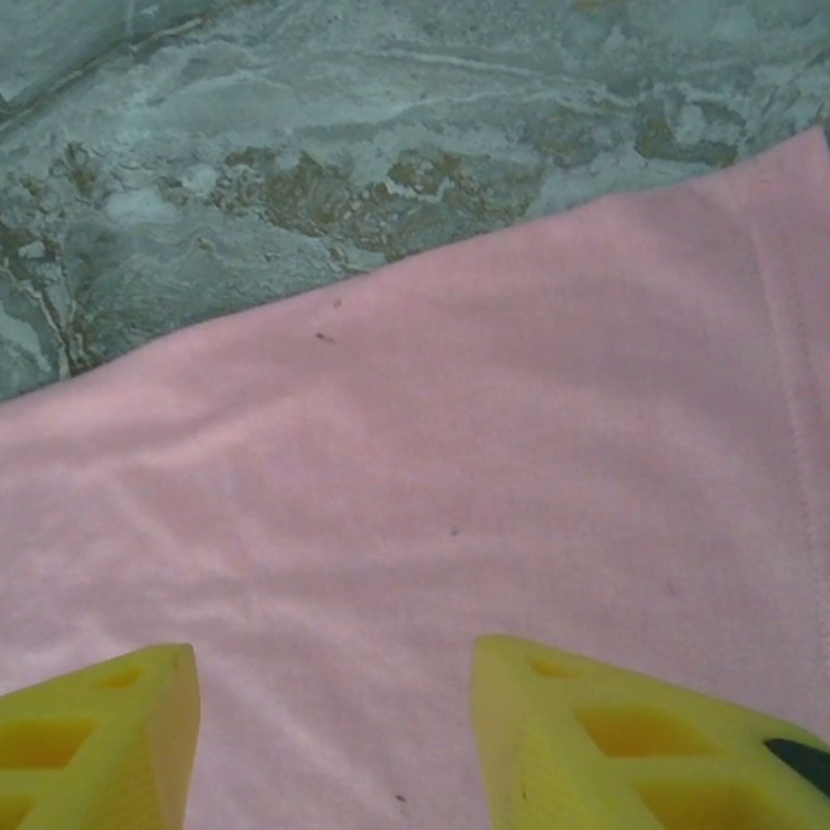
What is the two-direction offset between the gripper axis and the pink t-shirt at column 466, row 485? Right: 0.040 m / down: 0.030 m
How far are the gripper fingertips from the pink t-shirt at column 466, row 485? About 0.112 m
